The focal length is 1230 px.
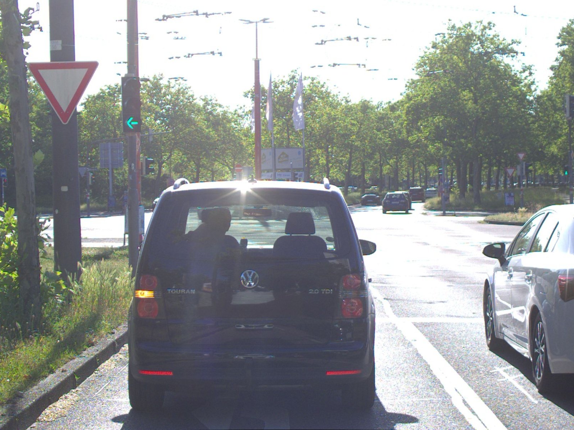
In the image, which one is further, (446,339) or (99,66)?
(99,66)

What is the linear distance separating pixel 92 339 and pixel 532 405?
14.2 ft

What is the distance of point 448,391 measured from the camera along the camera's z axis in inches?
377

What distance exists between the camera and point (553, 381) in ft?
30.4

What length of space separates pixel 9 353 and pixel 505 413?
12.3 feet

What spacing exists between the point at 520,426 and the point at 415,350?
12.4 ft

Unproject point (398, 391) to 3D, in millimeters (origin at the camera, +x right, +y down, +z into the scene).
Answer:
(868, 1364, 9585)

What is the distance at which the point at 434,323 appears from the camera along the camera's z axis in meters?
14.6

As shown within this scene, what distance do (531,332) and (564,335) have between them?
1322 millimetres

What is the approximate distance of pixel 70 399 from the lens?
29.7 feet

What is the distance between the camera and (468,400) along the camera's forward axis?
9.03 m

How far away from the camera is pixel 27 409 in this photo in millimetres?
8086

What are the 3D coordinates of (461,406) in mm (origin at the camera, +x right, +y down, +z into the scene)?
(1255, 1372, 8832)

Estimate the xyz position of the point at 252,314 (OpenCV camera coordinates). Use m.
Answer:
(-0.22, 0.65, 8.02)

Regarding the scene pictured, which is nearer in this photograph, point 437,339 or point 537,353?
point 537,353

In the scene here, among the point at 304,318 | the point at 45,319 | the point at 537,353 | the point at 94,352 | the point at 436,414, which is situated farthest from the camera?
the point at 45,319

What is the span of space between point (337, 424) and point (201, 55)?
25574mm

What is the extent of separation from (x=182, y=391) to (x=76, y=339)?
3319mm

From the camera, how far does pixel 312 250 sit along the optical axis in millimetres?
8135

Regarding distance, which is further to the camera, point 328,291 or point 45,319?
point 45,319

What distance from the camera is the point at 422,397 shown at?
9.27 m

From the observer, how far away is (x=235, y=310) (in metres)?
8.04

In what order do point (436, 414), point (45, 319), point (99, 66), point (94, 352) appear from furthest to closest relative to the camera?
point (99, 66), point (45, 319), point (94, 352), point (436, 414)
